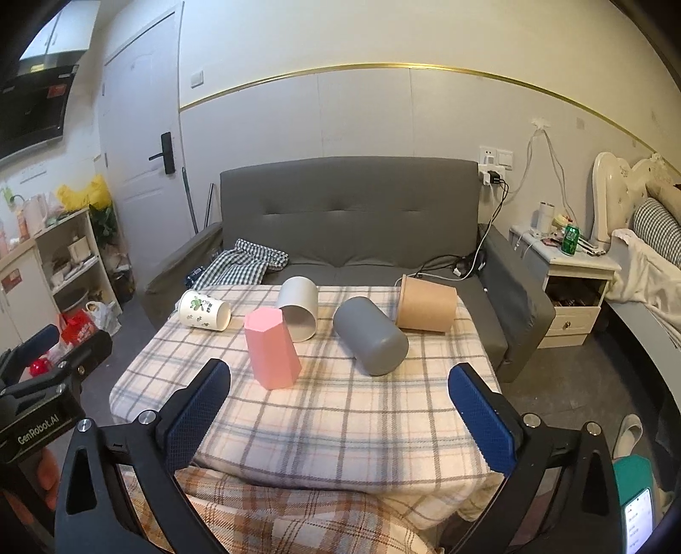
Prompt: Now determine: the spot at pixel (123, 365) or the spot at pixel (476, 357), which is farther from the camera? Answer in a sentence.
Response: The spot at pixel (123, 365) is further away.

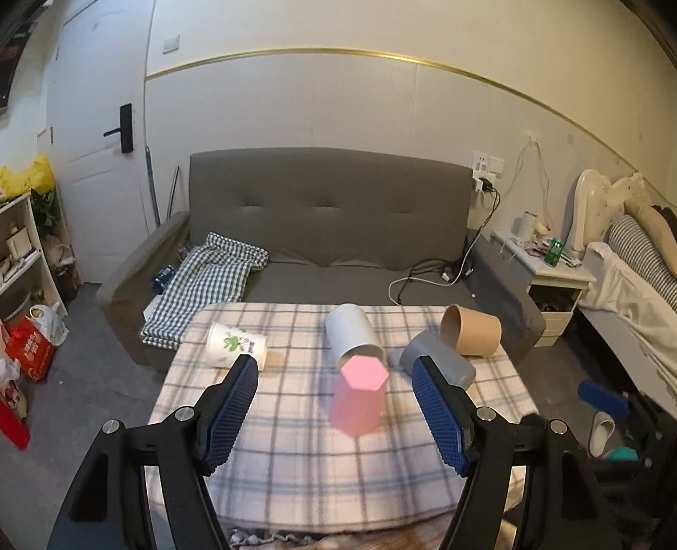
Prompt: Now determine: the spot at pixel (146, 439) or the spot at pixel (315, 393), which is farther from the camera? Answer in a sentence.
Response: The spot at pixel (315, 393) is further away.

